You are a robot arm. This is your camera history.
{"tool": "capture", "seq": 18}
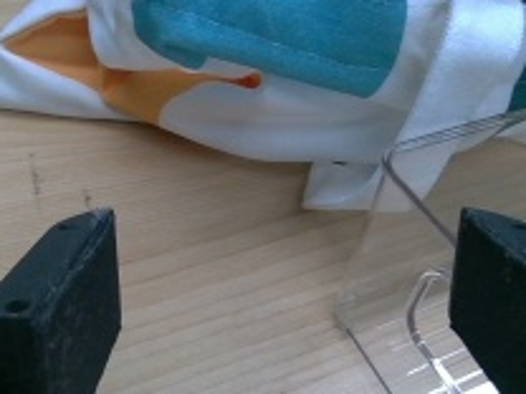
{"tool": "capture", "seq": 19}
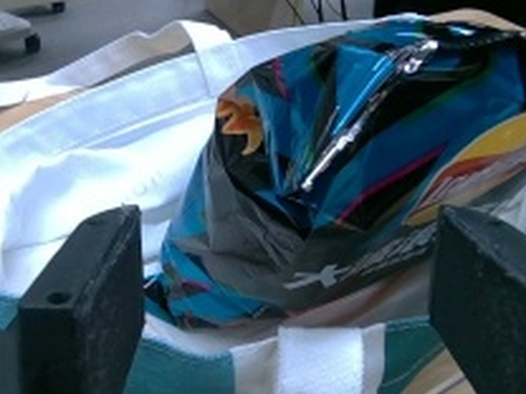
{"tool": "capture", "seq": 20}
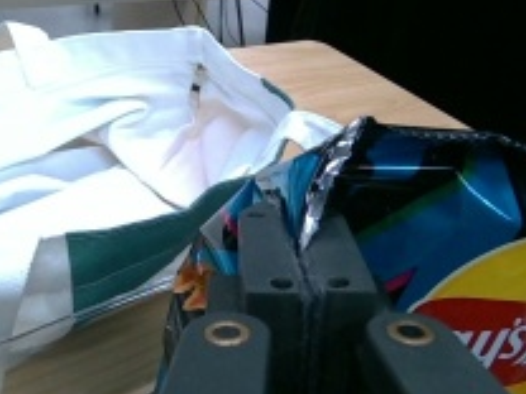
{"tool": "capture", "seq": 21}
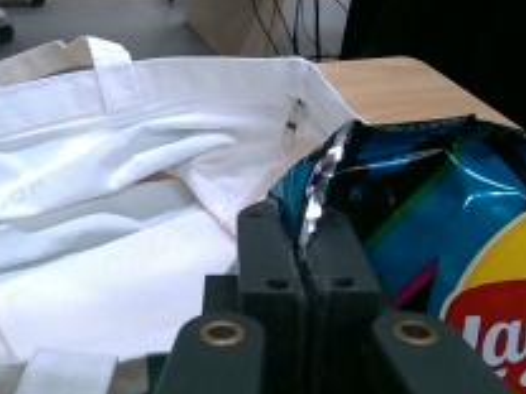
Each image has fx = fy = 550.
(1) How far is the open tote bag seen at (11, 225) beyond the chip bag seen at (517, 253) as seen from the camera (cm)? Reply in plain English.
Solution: The front-to-back separation from the chip bag seen at (517, 253) back to the open tote bag seen at (11, 225) is 19.2 cm.
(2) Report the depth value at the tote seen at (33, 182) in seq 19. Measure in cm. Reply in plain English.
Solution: From where the picture was taken, the tote seen at (33, 182) in seq 19 is about 28.2 cm away.
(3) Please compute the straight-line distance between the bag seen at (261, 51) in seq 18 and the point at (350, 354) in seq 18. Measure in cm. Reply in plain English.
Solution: A string stretched from the bag seen at (261, 51) in seq 18 to the point at (350, 354) in seq 18 would measure 11.4 cm.
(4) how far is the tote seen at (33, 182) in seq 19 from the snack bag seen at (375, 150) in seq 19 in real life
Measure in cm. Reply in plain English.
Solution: From the snack bag seen at (375, 150) in seq 19 to the tote seen at (33, 182) in seq 19 it is 19.9 cm.
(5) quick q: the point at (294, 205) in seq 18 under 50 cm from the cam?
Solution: yes
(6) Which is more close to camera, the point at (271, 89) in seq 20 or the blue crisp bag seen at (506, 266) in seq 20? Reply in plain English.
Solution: Of the two, the point at (271, 89) in seq 20 and the blue crisp bag seen at (506, 266) in seq 20, the one nearest the camera is the blue crisp bag seen at (506, 266) in seq 20.
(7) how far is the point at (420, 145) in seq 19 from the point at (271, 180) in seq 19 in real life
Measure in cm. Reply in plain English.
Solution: The distance of the point at (271, 180) in seq 19 from the point at (420, 145) in seq 19 is about 4.4 cm.
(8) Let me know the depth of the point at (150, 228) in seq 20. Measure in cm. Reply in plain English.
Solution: Along the camera's viewing axis, the point at (150, 228) in seq 20 is 22.6 cm out.
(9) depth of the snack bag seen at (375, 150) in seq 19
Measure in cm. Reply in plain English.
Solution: The camera is separated from the snack bag seen at (375, 150) in seq 19 by 15.3 cm.
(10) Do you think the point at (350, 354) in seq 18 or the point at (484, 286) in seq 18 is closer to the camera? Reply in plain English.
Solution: Of the two, the point at (350, 354) in seq 18 and the point at (484, 286) in seq 18, the one nearest the camera is the point at (484, 286) in seq 18.
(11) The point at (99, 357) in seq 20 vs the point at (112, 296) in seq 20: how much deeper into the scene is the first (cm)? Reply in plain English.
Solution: Depth-wise, the point at (99, 357) in seq 20 exceeds the point at (112, 296) in seq 20 by 5.3 cm.
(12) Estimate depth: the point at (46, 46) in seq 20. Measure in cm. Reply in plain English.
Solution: The point at (46, 46) in seq 20 has a depth from the camera of 38.3 cm.
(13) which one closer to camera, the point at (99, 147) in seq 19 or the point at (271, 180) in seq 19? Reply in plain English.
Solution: Of the point at (99, 147) in seq 19 and the point at (271, 180) in seq 19, the shallower in depth is the point at (271, 180) in seq 19.
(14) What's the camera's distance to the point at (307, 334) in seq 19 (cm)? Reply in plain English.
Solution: The point at (307, 334) in seq 19 appears at a camera distance of 14.9 cm.
